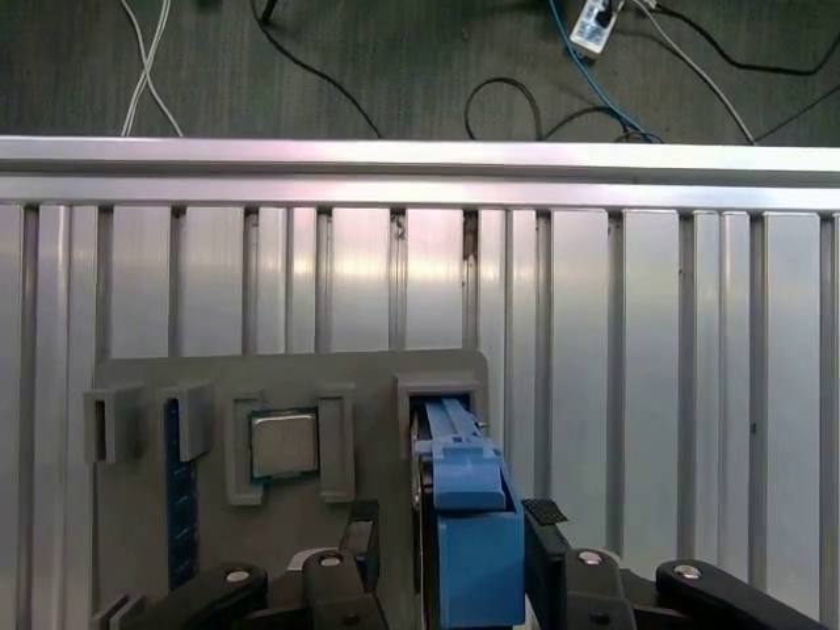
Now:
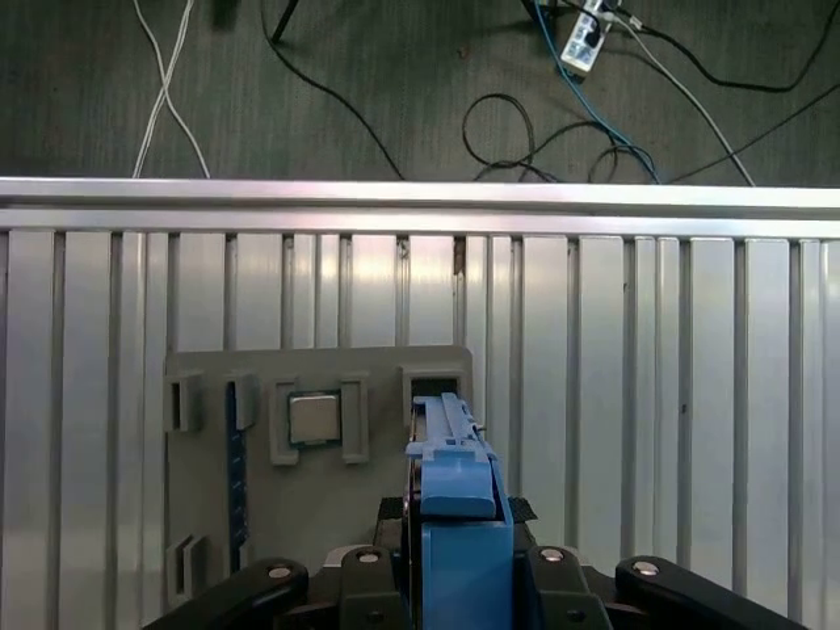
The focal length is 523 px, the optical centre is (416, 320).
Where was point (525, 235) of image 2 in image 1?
[554, 209]
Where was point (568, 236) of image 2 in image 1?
[609, 210]
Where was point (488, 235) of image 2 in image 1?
[507, 209]
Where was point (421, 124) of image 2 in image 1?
[421, 109]
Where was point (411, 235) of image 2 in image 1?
[409, 209]
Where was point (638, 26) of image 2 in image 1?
[652, 5]
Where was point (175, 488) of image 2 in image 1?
[105, 534]
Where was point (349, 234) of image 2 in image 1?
[330, 207]
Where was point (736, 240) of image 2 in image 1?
[822, 215]
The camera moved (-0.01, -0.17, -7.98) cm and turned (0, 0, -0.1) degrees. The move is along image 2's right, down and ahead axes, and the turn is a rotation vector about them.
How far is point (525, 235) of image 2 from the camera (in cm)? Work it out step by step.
In image 1: (554, 209)
Lens distortion: small
With the camera's turn undone = (554, 209) rotated by (0, 0, 0.1) degrees = (554, 209)
Parallax in x = 554 - 525 = 29 px
Pixels from centre = 554 - 416 = 138 px
Depth = (focal length · move right - pixels from centre · move ahead) / parallax = (523 · (-0.01) - 138 · (-7.98)) / 29 = (-5.23 - (-1101.24)) / 29 = 1096.01 / 29 = 37.8 cm
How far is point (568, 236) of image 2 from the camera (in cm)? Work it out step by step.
In image 1: (609, 210)
Lens distortion: small
With the camera's turn undone = (609, 210) rotated by (0, 0, 0.1) degrees = (609, 210)
Parallax in x = 609 - 568 = 41 px
Pixels from centre = 609 - 416 = 193 px
Depth = (focal length · move right - pixels from centre · move ahead) / parallax = (523 · (-0.01) - 193 · (-7.98)) / 41 = (-5.23 - (-1540.14)) / 41 = 1534.91 / 41 = 37.4 cm
